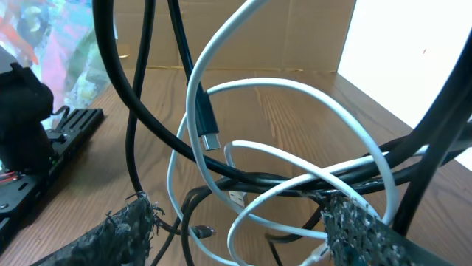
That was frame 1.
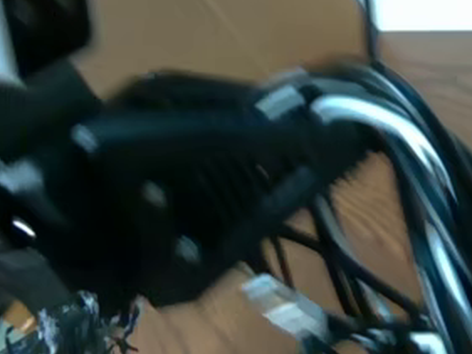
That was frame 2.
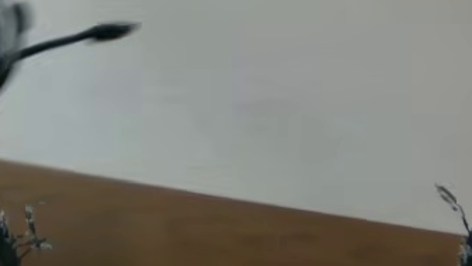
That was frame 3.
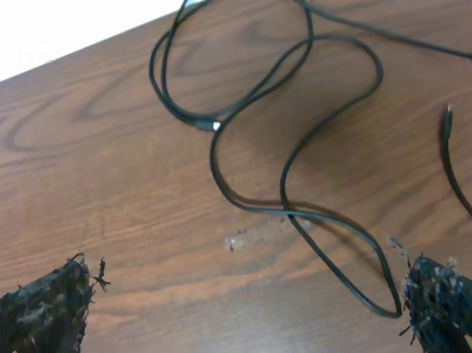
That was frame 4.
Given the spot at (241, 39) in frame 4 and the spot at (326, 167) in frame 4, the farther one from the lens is the spot at (241, 39) in frame 4.
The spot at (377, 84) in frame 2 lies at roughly 13.8 centimetres from the camera.
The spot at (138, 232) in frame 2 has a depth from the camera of 17.2 centimetres.
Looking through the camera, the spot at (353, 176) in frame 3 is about 63.2 centimetres away.
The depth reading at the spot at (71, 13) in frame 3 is 68.0 centimetres.
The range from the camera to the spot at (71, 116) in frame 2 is 19.8 centimetres.
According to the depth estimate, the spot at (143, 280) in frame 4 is 31.3 centimetres from the camera.
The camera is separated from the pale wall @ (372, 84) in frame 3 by 59.4 centimetres.
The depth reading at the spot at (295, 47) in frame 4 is 35.0 centimetres.
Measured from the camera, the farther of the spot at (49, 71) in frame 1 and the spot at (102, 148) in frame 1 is the spot at (49, 71) in frame 1.
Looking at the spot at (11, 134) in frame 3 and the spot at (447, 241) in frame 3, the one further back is the spot at (11, 134) in frame 3.
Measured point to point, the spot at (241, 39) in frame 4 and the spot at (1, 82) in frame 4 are 34.5 centimetres apart.
